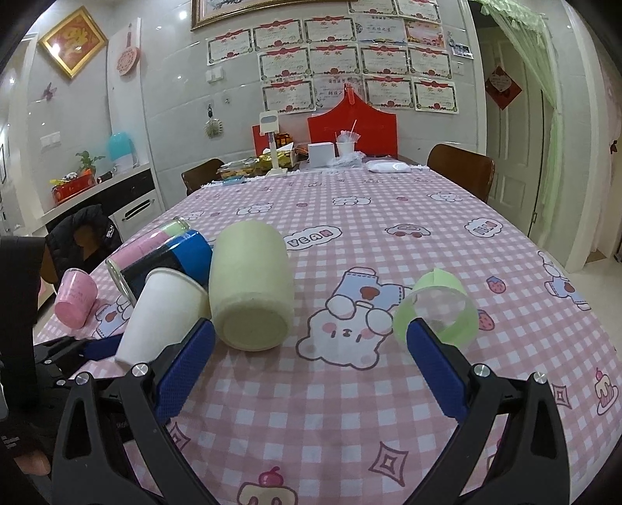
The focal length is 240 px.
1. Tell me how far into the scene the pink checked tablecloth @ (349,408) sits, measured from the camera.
134 millimeters
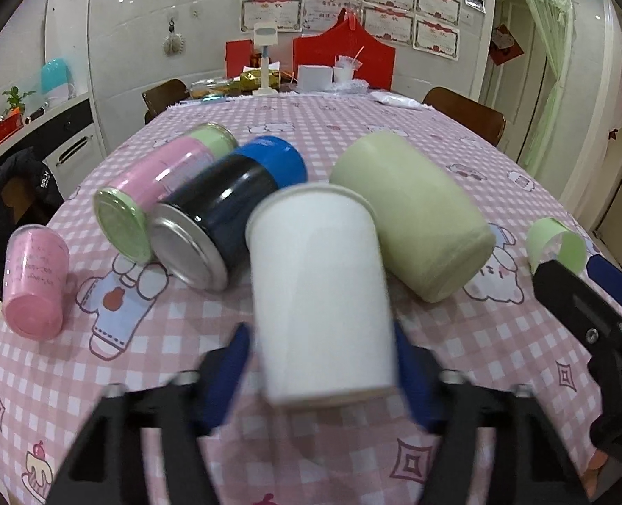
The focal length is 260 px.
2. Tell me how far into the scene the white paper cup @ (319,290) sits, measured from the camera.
94 millimeters
